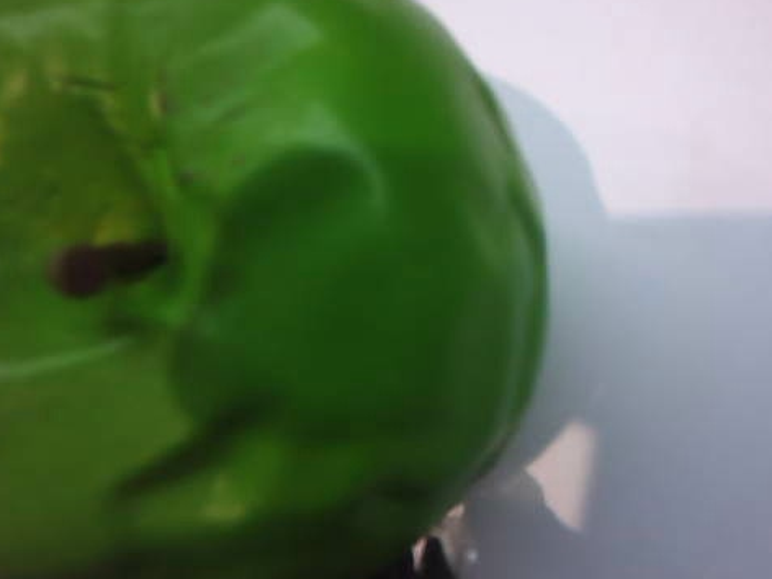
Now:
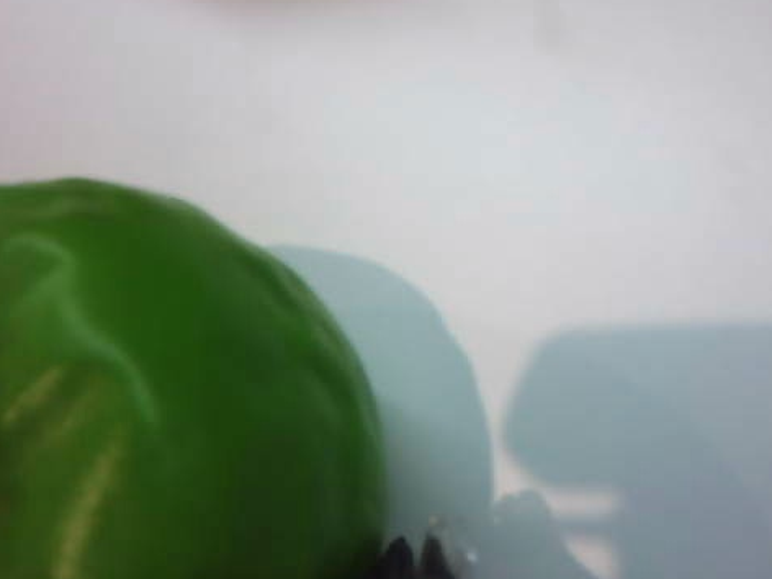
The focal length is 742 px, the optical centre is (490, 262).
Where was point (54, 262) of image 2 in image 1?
moved
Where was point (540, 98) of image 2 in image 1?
out of view
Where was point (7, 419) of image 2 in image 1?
moved
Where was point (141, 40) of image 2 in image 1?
out of view
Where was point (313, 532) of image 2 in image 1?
on the gripper
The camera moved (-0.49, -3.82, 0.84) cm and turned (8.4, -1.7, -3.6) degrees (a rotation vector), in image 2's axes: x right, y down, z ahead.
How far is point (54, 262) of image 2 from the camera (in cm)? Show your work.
Match in image 1: it moved, so can't triangulate
Depth ≈ 7.7 cm
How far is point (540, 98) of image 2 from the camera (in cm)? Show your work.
Match in image 1: out of view, so can't triangulate
Depth ≈ 15.2 cm
